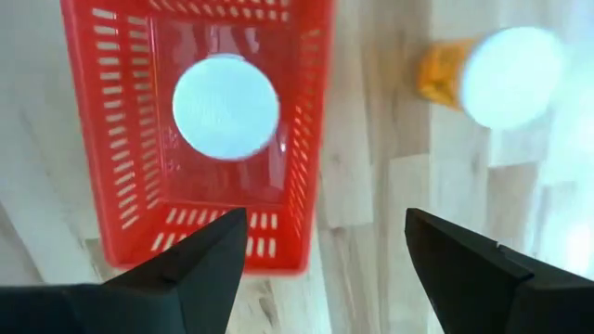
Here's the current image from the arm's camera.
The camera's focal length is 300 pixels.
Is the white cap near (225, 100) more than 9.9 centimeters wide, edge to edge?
nope

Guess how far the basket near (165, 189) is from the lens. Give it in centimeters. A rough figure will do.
21 centimeters

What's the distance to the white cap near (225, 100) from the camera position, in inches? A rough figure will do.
5 inches

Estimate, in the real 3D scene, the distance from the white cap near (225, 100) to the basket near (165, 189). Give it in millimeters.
114 millimeters

